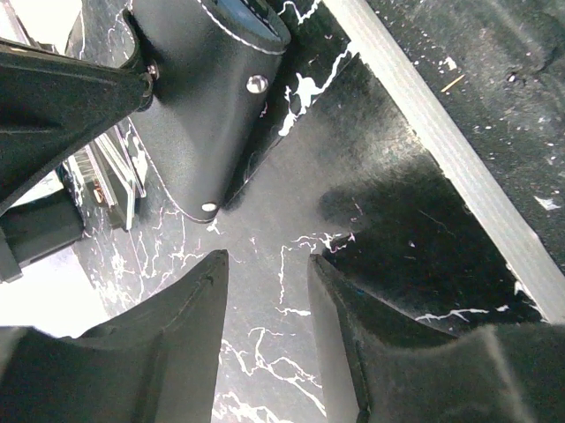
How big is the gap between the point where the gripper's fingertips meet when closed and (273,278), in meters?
0.036

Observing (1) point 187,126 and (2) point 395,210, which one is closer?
(2) point 395,210

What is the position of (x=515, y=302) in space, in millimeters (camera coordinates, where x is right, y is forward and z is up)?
(59, 97, -23)

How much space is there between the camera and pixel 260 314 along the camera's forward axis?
0.207 meters

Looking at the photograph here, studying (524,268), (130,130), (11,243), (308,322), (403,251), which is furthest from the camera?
(11,243)

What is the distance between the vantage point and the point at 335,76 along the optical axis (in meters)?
0.111

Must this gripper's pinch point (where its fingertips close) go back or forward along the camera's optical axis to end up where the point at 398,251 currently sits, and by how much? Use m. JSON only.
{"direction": "back", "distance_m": 0.030}

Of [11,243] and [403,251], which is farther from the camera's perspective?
[11,243]

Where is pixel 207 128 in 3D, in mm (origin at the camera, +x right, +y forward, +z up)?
(-28, 142, 31)

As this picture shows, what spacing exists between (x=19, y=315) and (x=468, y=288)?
2.384 ft

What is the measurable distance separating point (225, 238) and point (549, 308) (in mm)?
145

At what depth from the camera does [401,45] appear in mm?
107

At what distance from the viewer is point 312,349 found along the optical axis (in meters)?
0.180

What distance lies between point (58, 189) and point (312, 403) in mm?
409

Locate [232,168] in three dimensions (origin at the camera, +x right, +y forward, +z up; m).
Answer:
(-0.021, 0.161, 0.018)

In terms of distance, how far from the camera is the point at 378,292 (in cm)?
13.2

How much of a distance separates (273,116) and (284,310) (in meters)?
0.095

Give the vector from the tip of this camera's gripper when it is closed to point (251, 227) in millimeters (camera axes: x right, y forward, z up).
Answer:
(-8, 31, 11)

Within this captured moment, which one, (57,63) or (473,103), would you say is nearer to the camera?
(473,103)

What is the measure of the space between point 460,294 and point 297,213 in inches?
2.54

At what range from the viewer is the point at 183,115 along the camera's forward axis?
5.91 inches

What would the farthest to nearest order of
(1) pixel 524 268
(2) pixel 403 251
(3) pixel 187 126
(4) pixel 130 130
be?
1. (4) pixel 130 130
2. (3) pixel 187 126
3. (2) pixel 403 251
4. (1) pixel 524 268

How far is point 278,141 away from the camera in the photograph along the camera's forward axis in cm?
14.1

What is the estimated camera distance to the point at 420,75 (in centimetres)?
10.6

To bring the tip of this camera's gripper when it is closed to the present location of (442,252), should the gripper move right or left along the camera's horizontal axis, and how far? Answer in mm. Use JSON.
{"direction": "right", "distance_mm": 51}

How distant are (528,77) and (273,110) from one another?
77 millimetres

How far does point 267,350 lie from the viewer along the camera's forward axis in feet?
0.717
